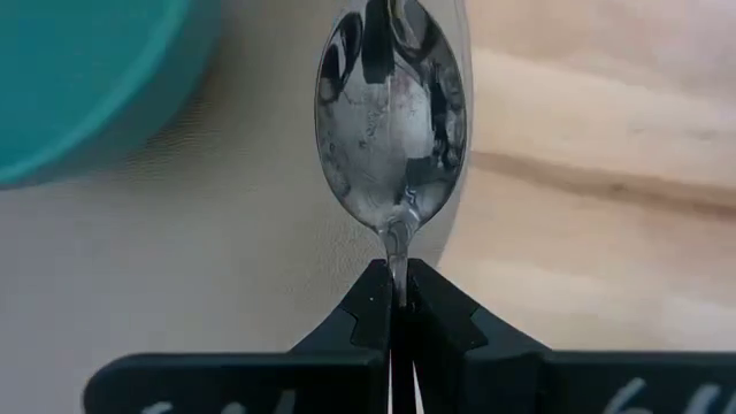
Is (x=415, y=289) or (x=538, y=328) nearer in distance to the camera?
(x=415, y=289)

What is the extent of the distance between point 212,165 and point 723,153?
22.8 cm

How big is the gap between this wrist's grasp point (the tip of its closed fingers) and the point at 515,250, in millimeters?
79

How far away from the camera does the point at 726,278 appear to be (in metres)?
0.165

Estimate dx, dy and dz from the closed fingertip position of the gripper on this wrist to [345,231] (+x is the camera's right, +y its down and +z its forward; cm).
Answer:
(-1.9, -0.9, 5.3)

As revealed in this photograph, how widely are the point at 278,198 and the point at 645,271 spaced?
167 mm

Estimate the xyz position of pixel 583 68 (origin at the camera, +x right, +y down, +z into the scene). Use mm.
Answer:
(98, -63, 164)

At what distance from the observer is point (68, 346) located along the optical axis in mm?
160

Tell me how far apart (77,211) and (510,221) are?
0.623 ft

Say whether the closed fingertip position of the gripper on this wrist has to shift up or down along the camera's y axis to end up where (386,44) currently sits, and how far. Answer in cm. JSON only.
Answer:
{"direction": "up", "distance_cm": 6.1}

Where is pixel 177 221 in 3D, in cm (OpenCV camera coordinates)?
(-8.2, 0.5, 16.1)

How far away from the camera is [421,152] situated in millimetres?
96

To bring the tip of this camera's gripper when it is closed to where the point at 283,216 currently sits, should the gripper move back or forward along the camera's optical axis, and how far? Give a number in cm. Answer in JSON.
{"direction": "forward", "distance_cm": 5.2}

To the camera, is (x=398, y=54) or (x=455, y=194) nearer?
(x=398, y=54)

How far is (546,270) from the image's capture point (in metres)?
0.164

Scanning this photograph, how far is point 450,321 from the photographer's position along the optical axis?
6.8 centimetres

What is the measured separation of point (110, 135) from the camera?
0.101 m

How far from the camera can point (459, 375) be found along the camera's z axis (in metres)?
0.061

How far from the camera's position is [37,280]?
16.0 cm

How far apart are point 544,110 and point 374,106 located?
0.105 m

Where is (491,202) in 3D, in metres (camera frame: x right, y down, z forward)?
(0.056, -0.003, 0.164)

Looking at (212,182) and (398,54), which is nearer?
(398,54)

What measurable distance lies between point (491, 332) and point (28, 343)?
0.649 feet

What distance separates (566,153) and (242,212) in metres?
0.146

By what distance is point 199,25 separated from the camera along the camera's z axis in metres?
0.106
